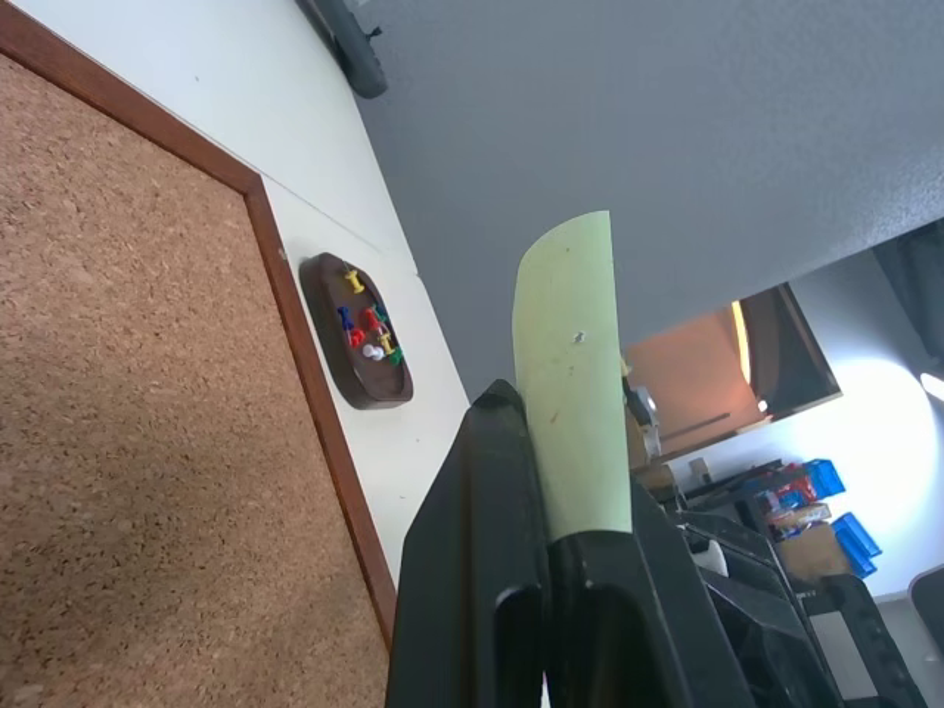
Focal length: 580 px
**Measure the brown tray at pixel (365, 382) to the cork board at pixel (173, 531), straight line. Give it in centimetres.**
16.4 centimeters

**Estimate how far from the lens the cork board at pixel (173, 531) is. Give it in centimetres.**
14.0 centimeters

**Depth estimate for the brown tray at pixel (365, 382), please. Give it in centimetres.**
30.0 centimeters

